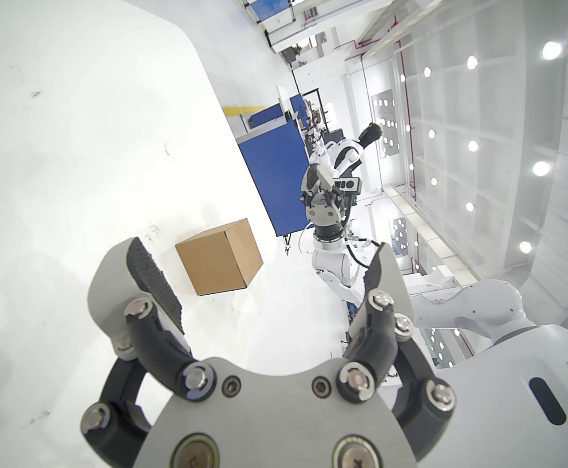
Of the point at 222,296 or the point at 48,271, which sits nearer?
the point at 48,271

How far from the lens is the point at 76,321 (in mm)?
164

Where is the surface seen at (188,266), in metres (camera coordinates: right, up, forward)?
(-0.124, -0.037, 0.295)

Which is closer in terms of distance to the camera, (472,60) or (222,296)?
(222,296)

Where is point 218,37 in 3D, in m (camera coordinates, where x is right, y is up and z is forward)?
(-0.746, 2.601, 2.566)

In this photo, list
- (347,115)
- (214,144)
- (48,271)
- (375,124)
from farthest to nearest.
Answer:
(347,115) → (375,124) → (214,144) → (48,271)

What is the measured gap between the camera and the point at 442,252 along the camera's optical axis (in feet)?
20.351

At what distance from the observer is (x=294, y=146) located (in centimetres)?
106.8

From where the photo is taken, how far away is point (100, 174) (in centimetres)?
21.3

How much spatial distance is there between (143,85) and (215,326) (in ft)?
1.239

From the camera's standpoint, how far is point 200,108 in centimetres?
43.5

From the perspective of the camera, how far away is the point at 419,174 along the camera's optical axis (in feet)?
21.270

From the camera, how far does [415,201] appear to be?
673.6 cm

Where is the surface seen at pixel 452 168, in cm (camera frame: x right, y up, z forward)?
(472.1, 193.0, 546.6)

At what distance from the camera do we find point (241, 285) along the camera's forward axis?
29.0 centimetres

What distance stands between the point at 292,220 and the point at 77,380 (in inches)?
48.10

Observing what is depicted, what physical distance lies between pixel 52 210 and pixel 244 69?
4147mm

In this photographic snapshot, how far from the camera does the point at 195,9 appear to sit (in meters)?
2.142

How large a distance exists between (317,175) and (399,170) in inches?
296.19

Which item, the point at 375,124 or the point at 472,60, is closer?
the point at 375,124

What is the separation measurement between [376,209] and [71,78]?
291.48 inches

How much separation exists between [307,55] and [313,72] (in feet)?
1.637

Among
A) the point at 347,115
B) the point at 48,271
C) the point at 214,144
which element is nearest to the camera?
the point at 48,271
